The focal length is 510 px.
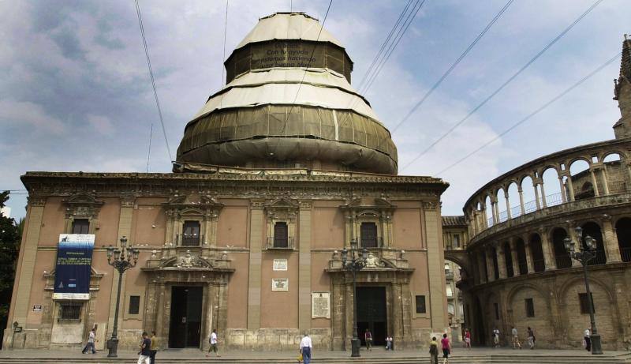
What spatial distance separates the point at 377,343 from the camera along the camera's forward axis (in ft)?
88.3

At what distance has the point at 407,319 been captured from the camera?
26594mm

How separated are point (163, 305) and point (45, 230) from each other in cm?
762

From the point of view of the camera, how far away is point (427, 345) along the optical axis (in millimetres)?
26266

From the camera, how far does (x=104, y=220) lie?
27.4m

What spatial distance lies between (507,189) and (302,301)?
63.2 feet

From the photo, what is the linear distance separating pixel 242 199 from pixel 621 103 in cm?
3568

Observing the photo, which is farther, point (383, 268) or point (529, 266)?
point (529, 266)

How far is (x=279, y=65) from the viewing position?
1448 inches

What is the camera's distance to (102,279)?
2644 centimetres

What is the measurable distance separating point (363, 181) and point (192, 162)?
39.4ft

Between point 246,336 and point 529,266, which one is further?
point 529,266

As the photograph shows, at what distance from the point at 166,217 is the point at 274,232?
19.3ft

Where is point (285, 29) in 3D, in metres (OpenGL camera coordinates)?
(-2.26, 11.32, -37.91)

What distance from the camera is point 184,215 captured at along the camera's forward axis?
90.3 ft

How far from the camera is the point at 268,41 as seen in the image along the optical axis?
3719cm

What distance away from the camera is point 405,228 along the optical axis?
2842 centimetres

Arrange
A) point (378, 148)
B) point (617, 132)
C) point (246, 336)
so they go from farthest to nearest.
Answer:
point (617, 132), point (378, 148), point (246, 336)

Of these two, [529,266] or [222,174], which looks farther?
[529,266]

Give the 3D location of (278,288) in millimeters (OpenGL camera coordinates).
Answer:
(-1972, -5605, -26828)

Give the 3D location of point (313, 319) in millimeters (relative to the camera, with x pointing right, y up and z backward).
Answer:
(-102, -7128, -26469)

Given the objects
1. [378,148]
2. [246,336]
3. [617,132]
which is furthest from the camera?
[617,132]

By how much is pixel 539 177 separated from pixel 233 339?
22783mm
